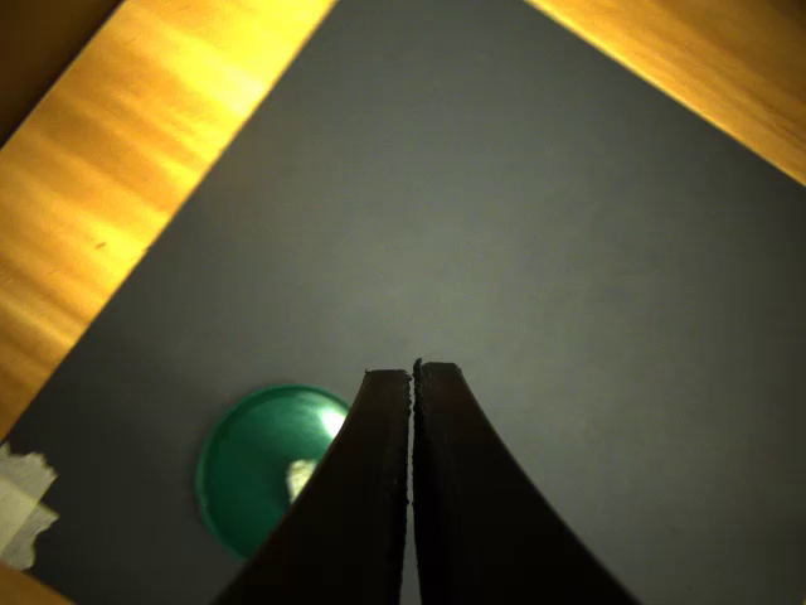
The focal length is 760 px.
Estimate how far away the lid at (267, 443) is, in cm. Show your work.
True size ≈ 6.5 cm
Opposite edges: (209, 529), (306, 386)
Apparent size = √((306 - 209)² + (529 - 386)²) = 173 px
Distance = focal length × true size / apparent size = 760 × 6.5 / 173 = 28.6 cm
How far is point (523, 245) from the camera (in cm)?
32.5
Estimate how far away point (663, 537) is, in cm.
31.6
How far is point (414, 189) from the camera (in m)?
0.32
